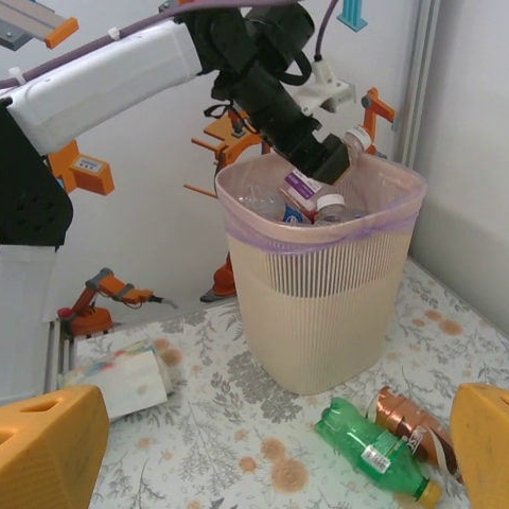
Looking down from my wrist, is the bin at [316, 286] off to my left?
no
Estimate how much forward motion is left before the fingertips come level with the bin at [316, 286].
Around 37.3 cm to go.
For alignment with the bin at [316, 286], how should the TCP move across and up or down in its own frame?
You'd move 4.8 cm to the right and 19.1 cm down.
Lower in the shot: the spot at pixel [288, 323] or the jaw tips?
In the shot, the jaw tips appear lower than the spot at pixel [288, 323].
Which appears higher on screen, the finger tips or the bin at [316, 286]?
The bin at [316, 286] is higher in the photo.
